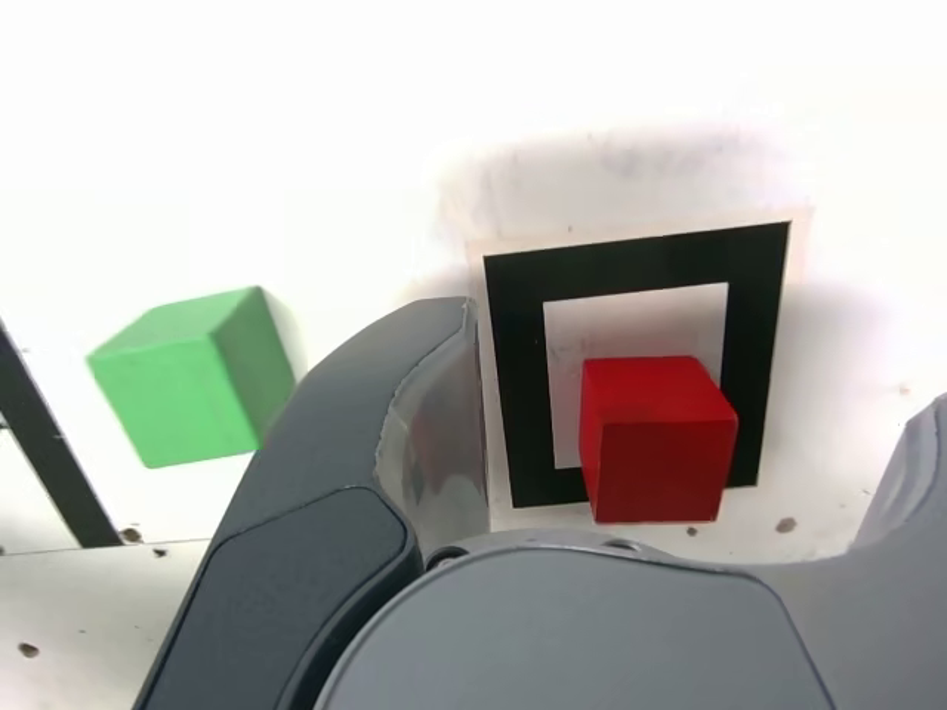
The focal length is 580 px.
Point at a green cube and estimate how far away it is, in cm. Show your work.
Location: (193, 379)
Endpoints: (114, 410), (285, 350)
Apparent size = √((285 - 114)² + (410 - 350)²) = 181 px
True size ≈ 5.4 cm
Depth = focal length × true size / apparent size = 580 × 5.4 / 181 = 17.3 cm
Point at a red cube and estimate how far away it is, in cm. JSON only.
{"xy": [656, 437], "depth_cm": 16.7}
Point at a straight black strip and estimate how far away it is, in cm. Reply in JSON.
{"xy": [43, 443], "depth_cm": 22.3}
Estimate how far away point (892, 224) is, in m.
0.181
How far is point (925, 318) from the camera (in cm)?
19.5
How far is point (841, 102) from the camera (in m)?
0.165
